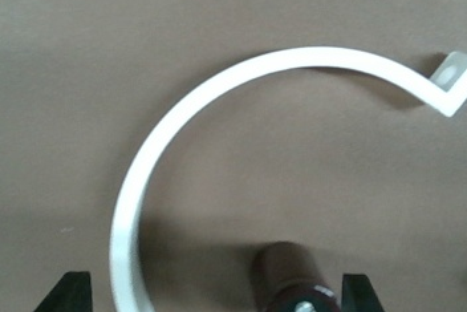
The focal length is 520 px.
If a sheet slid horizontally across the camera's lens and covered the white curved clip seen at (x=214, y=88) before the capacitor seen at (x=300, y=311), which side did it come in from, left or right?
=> left
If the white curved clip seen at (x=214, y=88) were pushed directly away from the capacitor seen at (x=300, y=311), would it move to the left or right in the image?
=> left
